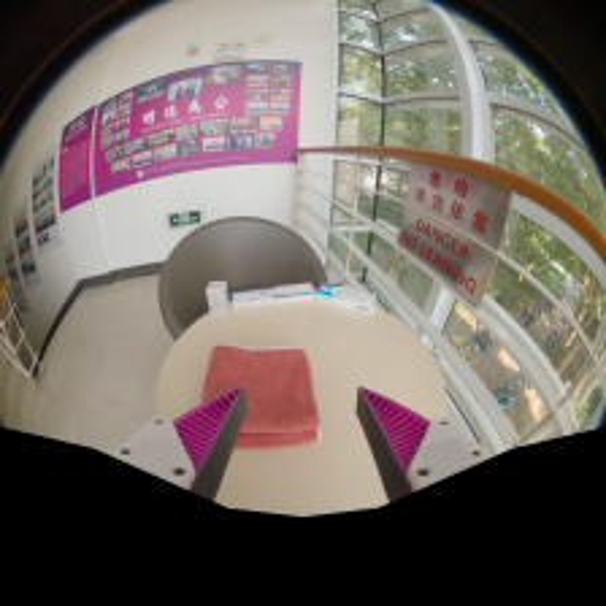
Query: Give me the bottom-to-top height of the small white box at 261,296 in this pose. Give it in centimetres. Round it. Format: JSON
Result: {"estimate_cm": 2}
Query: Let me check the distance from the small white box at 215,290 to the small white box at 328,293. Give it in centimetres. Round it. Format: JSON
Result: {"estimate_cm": 30}
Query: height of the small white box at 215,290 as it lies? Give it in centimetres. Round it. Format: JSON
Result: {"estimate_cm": 7}
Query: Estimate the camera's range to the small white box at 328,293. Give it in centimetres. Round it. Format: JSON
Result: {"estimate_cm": 64}
